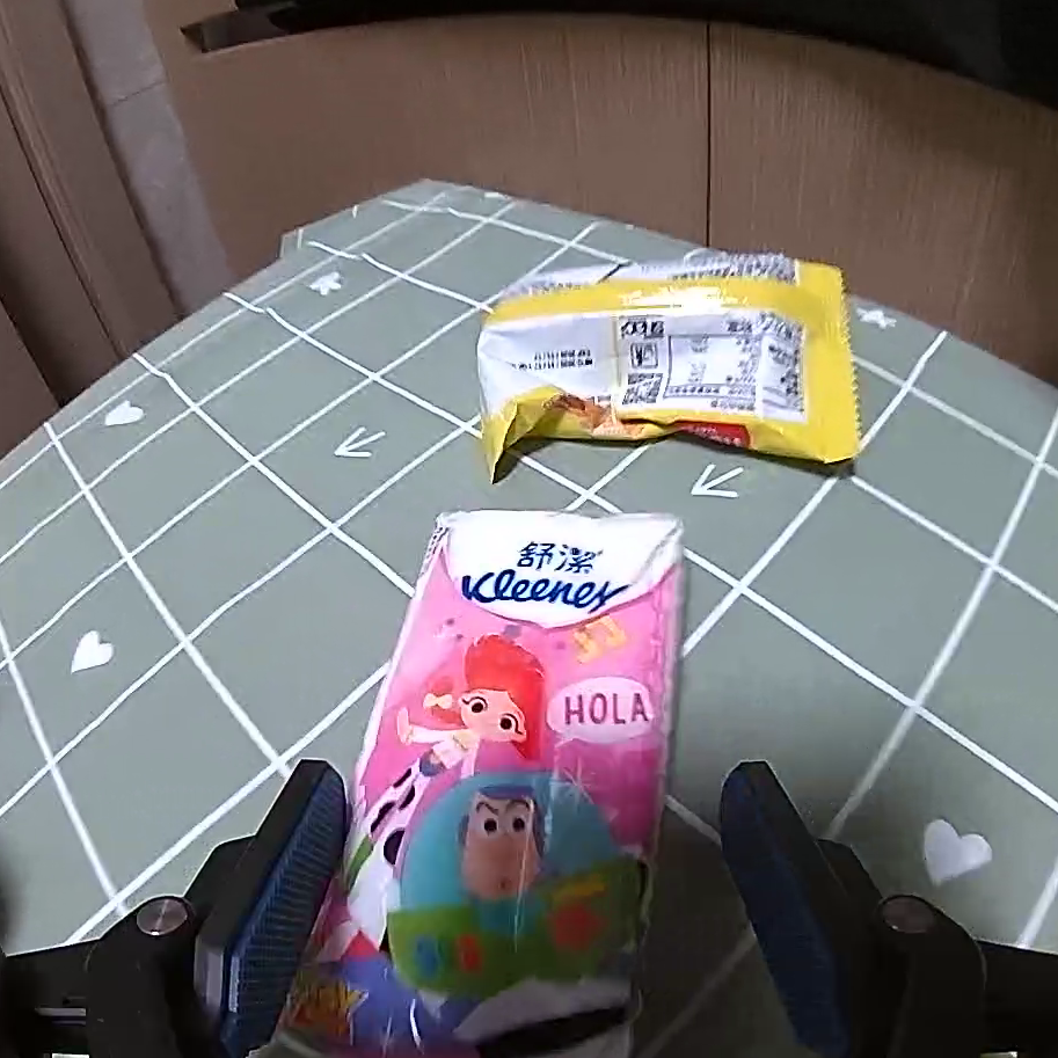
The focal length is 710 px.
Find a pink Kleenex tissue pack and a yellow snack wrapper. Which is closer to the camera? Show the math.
Pink Kleenex tissue pack: at (525, 766), depth ≈ 10.6 cm
Yellow snack wrapper: at (676, 366), depth ≈ 17.6 cm
Compare the depths: 10.6 < 17.6
Closer to the camera: pink Kleenex tissue pack
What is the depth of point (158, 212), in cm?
49.8
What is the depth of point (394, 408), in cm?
20.8
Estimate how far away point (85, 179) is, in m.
0.43
